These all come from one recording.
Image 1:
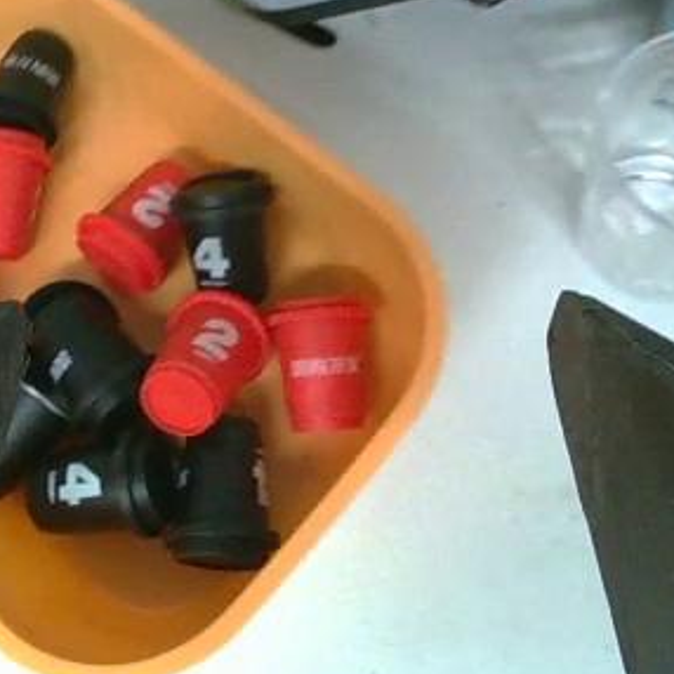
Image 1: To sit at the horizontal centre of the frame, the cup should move right.
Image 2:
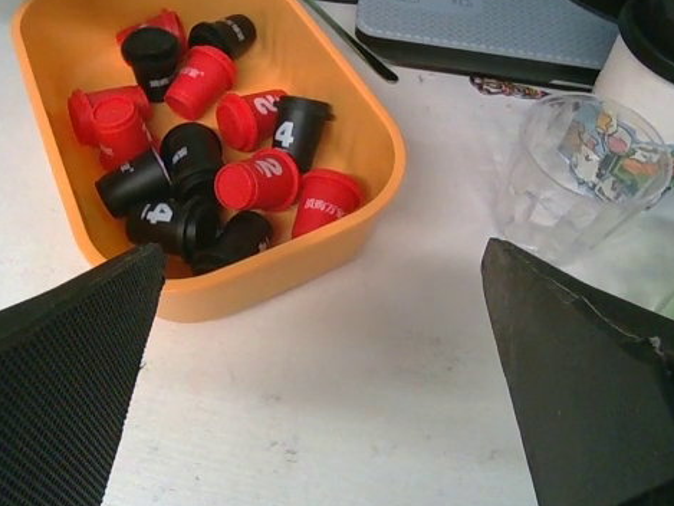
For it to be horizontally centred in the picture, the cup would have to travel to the left.
